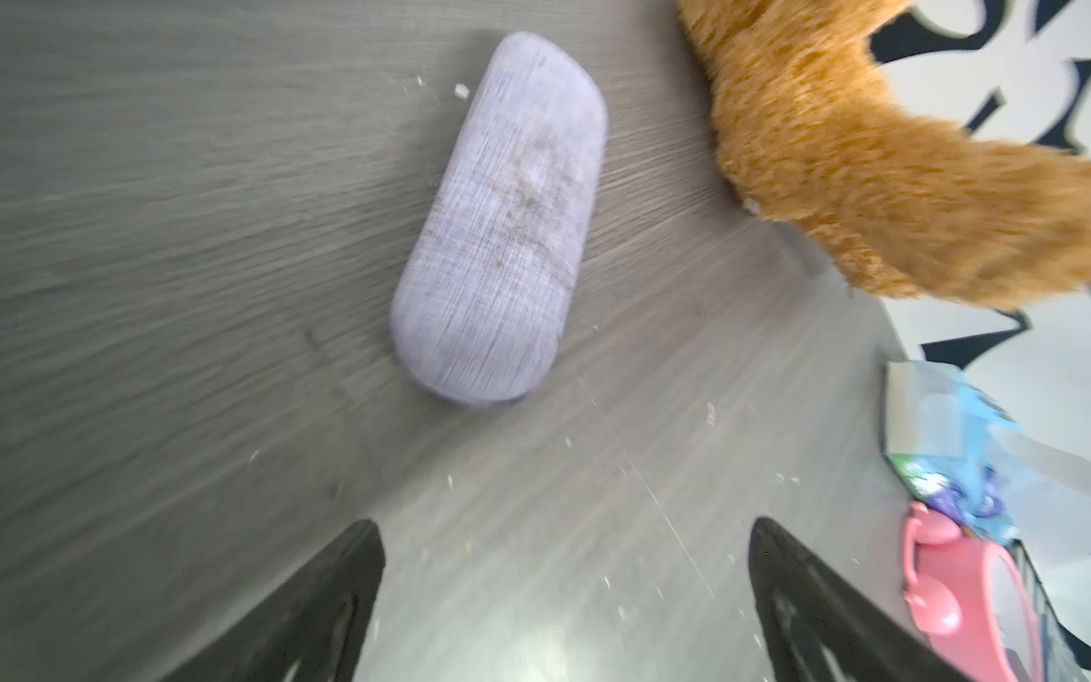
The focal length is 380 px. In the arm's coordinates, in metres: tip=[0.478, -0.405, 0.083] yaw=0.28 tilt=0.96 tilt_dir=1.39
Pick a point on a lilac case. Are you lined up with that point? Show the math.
Lilac case: pixel (483, 296)
Where the gripper would land if lowered straight down: (474, 523)
Error right in the picture ≈ -0.018 m, after correcting for the viewing angle (in raw pixels, the point is right of the landing spot)
Error up in the picture ≈ 0.065 m
Picture right, in the arm's axes = (cos(yaw), sin(yaw)) = (cos(0.28), sin(0.28)) = (0.961, 0.276)
Picture up, in the arm's axes = (-sin(yaw), cos(yaw)) = (-0.276, 0.961)
Move = error right × picture right + error up × picture up = -0.018 × (0.961, 0.276) + 0.065 × (-0.276, 0.961) = (-0.035, 0.057) m
Goal = tip + move = (0.478, -0.405) + (-0.035, 0.057) = (0.443, -0.348) m
Length of the move = √((-0.035)² + 0.057²) = 0.067 m
Lined up (within 0.02 m)? 0.067 ≥ 0.02, so no
